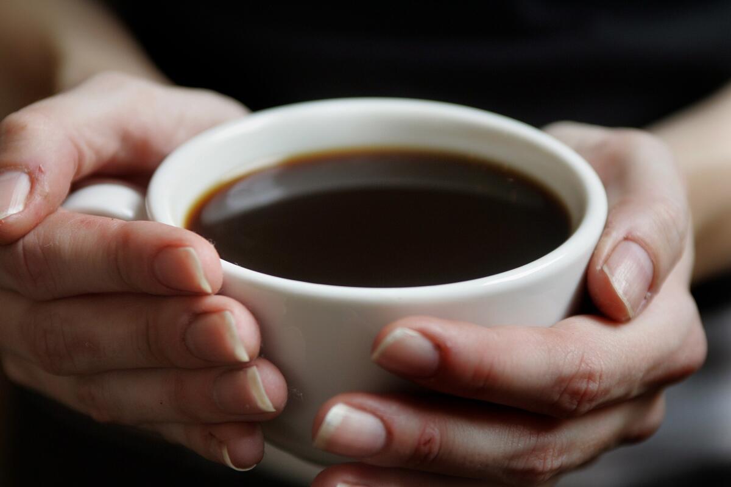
- measured depth of the cup handle (millimetres): 270
